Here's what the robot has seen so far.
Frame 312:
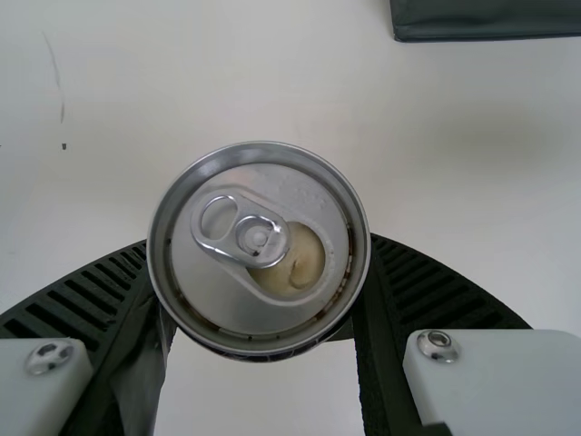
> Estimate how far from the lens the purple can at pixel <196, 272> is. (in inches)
4.0 inches
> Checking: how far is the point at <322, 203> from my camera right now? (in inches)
4.2 inches
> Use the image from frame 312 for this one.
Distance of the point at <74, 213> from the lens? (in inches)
13.1 inches
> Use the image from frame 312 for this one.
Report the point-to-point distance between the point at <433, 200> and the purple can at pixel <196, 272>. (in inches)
13.0 inches
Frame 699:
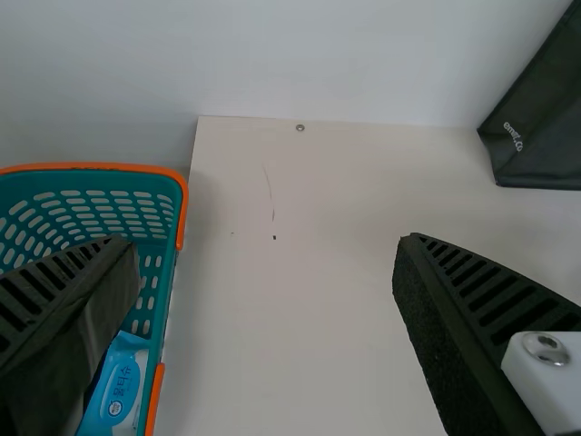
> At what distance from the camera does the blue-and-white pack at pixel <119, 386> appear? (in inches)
18.0 inches
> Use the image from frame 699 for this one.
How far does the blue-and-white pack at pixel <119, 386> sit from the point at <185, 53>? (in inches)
18.1 inches
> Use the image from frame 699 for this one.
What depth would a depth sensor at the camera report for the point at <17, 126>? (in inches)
23.6 inches
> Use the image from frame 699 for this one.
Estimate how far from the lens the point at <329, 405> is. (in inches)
15.5 inches
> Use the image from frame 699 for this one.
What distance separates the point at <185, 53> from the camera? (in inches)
19.5 inches
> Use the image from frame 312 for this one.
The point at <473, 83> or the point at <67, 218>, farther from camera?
the point at <473, 83>
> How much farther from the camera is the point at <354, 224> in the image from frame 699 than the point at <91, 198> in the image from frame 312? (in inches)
6.9 inches
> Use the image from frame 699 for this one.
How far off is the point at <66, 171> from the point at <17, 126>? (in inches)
8.9 inches
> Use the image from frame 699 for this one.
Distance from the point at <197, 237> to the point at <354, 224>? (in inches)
8.8 inches
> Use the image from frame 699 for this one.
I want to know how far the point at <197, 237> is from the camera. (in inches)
19.1 inches
